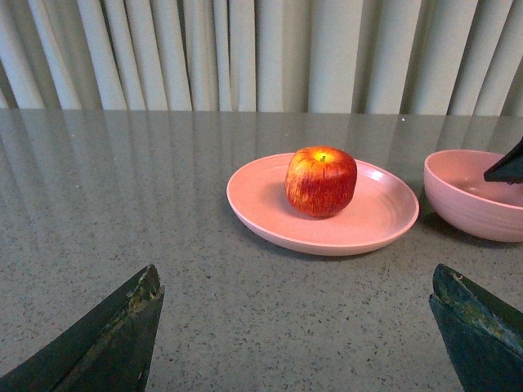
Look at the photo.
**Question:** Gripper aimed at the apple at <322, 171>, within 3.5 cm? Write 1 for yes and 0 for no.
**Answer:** 0

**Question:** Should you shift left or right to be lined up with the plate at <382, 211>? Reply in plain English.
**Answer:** Pretty sure it's right.

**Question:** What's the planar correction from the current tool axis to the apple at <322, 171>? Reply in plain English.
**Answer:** Move the gripper 4.7 cm to the right and 5.7 cm down.

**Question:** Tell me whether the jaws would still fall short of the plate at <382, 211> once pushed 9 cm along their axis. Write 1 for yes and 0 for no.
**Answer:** 1

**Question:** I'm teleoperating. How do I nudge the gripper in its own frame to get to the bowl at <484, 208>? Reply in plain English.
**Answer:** The fingertips will meet the bowl at <484, 208> after a gripper-frame move of 17.9 cm to the right, 7.2 cm down and 15.4 cm forward.

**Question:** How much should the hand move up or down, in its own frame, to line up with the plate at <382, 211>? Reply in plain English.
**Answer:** The up/down offset of the plate at <382, 211> from the tool axis, in the end effector's frame, is 11.2 cm down.

